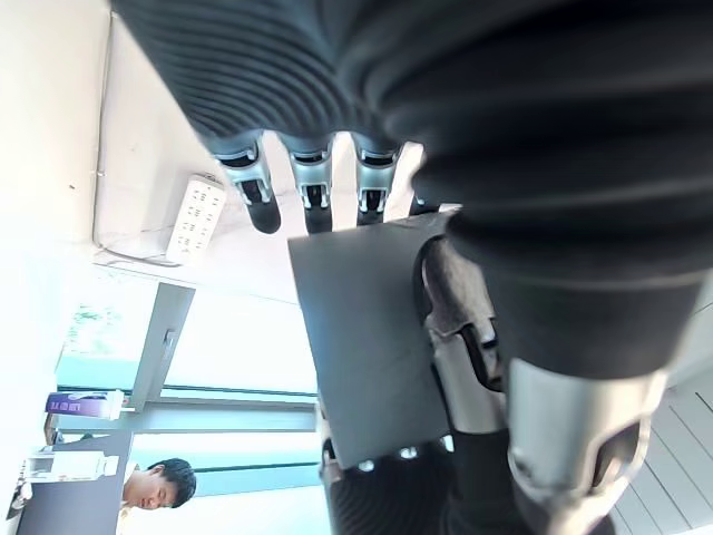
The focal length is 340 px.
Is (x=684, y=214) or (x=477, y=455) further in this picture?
(x=477, y=455)

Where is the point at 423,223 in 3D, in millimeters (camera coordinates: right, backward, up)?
(19, -114, 18)

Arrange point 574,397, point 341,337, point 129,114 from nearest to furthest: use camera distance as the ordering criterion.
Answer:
point 574,397, point 341,337, point 129,114

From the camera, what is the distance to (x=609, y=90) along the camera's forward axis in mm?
38

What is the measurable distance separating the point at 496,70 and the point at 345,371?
83 millimetres

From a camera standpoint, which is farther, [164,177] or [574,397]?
[164,177]

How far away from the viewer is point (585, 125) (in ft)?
0.136

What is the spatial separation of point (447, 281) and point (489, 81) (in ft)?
0.177

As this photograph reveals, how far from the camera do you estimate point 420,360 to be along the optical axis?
97mm

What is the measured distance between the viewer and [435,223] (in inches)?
4.43

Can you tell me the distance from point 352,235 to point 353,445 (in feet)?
0.218

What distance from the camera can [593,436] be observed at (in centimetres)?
6.4

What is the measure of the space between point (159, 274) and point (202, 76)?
0.860 metres

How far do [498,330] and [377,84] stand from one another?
0.162 feet

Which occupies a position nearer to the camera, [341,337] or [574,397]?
[574,397]

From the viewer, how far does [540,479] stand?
0.219 feet

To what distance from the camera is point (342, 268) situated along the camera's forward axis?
11.4 centimetres

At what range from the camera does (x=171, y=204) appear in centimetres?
72.6

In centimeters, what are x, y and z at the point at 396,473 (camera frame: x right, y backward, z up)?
(0.7, -8.3, -4.8)

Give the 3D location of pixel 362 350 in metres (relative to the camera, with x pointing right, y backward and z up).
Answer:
(-0.002, -0.102, -0.022)

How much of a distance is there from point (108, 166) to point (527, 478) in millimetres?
818

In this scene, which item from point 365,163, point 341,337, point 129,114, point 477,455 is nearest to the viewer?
point 477,455

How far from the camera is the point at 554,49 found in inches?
1.45
